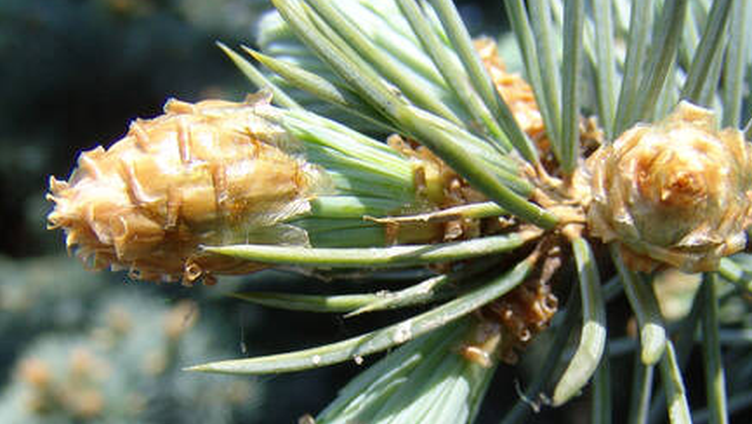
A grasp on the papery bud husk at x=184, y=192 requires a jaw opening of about 1 cm.
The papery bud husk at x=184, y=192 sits 6 cm from the camera.
